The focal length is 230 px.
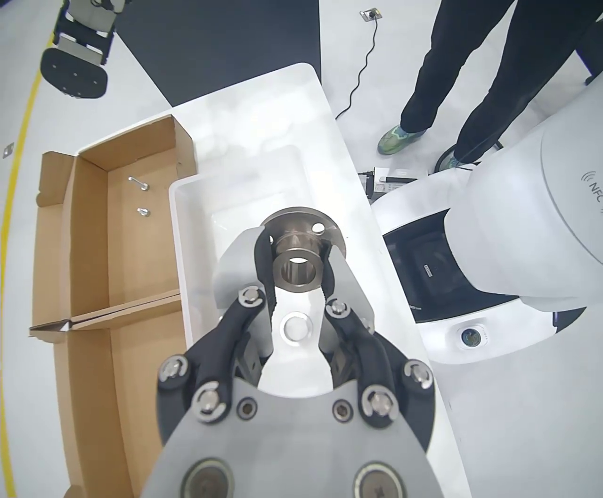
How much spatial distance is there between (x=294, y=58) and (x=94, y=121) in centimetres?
156.5

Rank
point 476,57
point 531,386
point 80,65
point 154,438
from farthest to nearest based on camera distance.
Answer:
point 476,57, point 531,386, point 154,438, point 80,65

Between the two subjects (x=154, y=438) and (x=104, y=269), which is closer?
(x=154, y=438)

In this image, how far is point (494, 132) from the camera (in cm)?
79.9

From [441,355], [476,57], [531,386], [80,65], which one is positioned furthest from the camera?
[476,57]

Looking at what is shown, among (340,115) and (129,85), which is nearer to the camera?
(340,115)

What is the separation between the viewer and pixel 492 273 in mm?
296

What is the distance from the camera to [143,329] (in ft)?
1.229

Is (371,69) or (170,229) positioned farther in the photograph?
(371,69)

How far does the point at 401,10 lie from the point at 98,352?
2.360m

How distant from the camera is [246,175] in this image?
1.112 ft

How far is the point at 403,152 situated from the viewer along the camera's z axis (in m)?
1.158

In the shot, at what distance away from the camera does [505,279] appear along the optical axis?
277mm

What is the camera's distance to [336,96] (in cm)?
130.1

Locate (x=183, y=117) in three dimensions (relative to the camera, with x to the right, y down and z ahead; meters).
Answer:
(-0.240, -0.291, 0.473)

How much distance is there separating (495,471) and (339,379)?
1335mm

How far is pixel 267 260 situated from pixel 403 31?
203.6cm

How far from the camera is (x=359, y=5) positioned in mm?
1457

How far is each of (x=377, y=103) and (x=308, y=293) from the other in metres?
1.362

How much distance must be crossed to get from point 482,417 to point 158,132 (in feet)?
4.618

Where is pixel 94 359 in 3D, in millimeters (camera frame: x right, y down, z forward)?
(-327, 176, 348)

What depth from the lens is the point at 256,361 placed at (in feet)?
0.300

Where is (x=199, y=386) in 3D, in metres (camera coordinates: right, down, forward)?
(-0.027, 0.039, 0.064)
